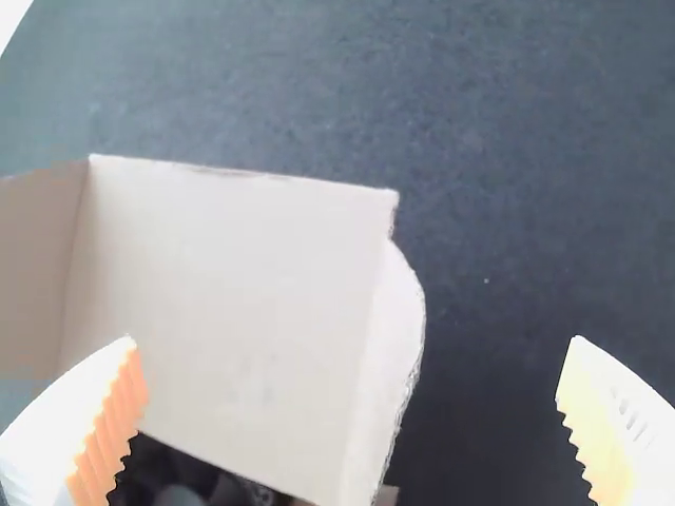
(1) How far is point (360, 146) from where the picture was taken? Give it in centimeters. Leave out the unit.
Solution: 36.1
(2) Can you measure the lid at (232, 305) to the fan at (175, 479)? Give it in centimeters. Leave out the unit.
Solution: 13.9
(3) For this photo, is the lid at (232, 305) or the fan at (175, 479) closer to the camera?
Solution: lid
